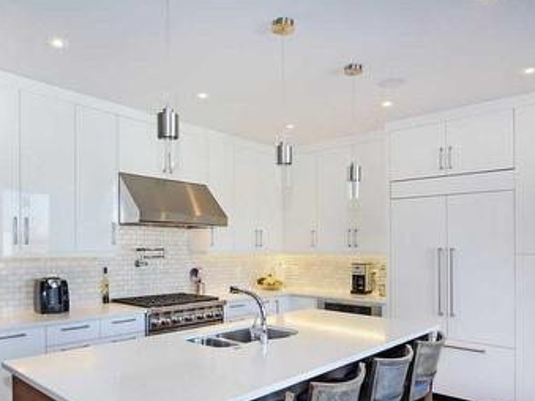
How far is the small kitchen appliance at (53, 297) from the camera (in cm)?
342.2
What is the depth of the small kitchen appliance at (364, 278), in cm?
484.4
